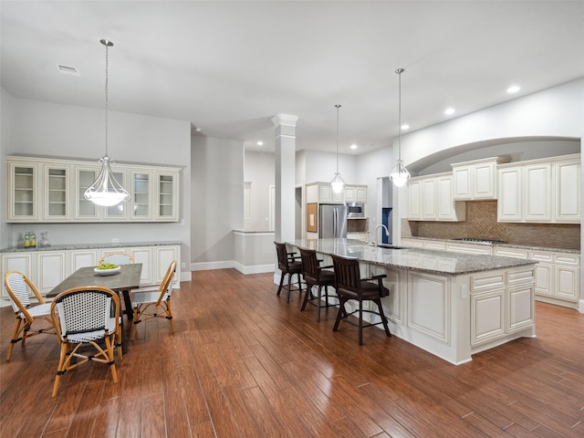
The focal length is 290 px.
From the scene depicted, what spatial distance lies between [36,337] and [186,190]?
3.30m

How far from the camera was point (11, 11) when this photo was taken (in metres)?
2.67

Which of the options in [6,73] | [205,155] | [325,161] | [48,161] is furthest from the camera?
[325,161]

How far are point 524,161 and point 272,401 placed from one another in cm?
520

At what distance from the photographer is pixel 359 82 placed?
4133 millimetres

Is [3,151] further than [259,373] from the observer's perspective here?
Yes

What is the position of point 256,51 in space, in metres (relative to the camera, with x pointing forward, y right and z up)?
(3.34, -0.40, 1.92)

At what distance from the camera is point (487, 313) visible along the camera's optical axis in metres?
2.92

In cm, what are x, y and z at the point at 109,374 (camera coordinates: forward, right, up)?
(258, -161, -137)

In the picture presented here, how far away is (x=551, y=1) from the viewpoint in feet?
8.49

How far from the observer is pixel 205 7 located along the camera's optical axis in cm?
263

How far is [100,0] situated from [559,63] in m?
5.09

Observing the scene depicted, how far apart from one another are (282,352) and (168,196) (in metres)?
3.86

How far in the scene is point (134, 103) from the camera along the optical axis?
4.93m

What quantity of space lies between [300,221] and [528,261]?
6.23 m

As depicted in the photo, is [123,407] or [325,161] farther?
[325,161]

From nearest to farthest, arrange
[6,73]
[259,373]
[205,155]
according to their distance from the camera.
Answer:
[259,373] → [6,73] → [205,155]

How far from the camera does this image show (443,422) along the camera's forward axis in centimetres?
196

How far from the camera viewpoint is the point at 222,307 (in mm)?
4449

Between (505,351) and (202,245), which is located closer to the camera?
(505,351)

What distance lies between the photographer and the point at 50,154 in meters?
4.96

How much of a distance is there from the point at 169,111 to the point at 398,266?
4.74 metres

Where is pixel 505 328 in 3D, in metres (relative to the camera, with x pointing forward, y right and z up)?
(3.07, 2.25, -1.15)
